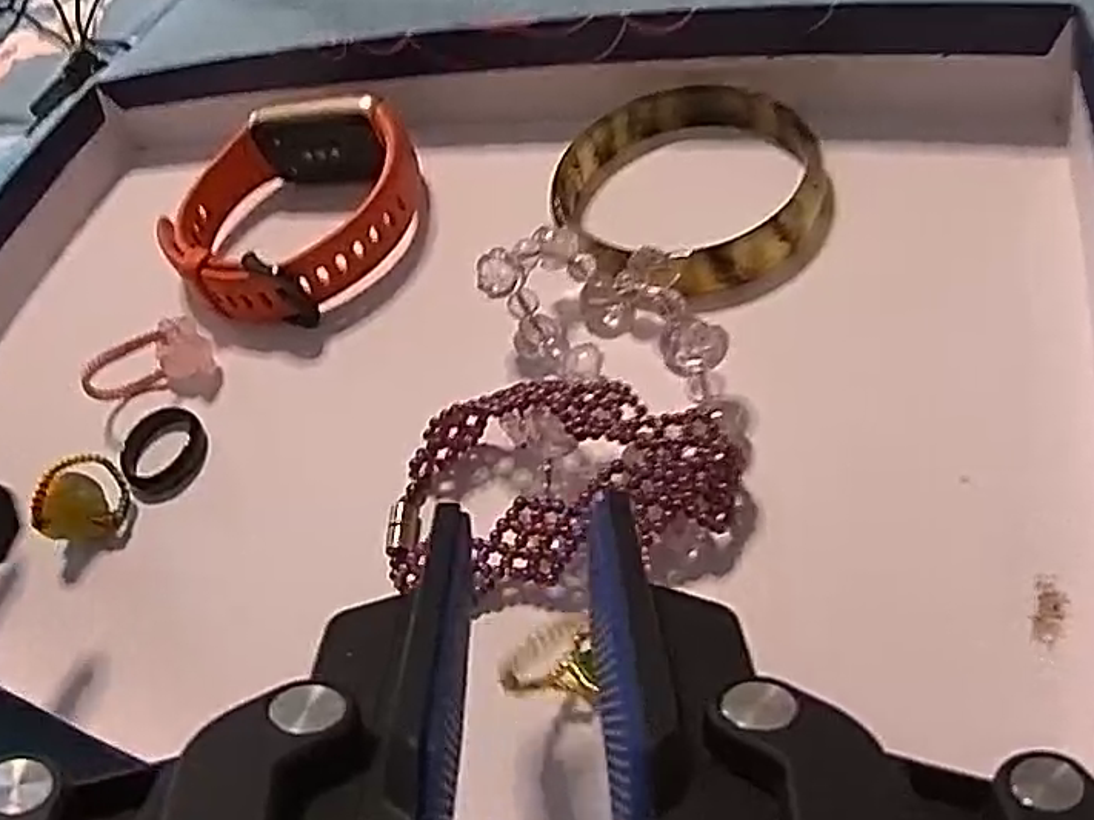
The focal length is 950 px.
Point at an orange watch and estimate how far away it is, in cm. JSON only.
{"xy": [343, 140], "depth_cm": 24.0}
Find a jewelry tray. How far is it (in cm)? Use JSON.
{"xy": [959, 556], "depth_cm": 13.7}
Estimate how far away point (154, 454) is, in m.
0.206
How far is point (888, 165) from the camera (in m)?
0.200
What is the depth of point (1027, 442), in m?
0.146
